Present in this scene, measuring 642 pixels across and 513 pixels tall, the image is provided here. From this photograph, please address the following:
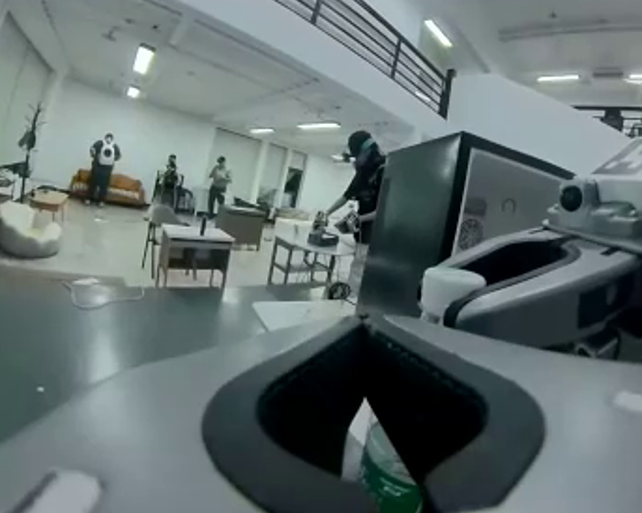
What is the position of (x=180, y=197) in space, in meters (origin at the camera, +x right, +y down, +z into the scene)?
(-3.475, -1.306, 6.599)

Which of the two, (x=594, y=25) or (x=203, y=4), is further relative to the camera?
(x=594, y=25)

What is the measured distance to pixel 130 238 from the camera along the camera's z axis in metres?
4.316

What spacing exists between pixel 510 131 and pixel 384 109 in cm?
217.6

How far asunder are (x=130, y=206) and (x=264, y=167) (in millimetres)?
3570

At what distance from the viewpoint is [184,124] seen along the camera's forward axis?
6244 mm

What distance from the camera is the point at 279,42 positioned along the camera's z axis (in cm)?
224.8

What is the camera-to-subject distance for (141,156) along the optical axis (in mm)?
6010

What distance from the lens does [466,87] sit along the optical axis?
157.90 inches

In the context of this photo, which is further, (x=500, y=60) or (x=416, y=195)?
(x=500, y=60)

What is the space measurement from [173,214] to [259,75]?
2.278 meters

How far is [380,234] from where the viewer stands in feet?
2.287

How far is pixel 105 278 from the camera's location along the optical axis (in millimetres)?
2673

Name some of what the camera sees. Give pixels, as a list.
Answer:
- green-labelled bottle (390, 489)

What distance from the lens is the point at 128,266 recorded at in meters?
3.279

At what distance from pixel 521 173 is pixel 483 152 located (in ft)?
0.360

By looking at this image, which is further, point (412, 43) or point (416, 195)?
point (412, 43)

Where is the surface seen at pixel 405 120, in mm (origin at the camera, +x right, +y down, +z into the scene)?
(1253, -2012, 3742)
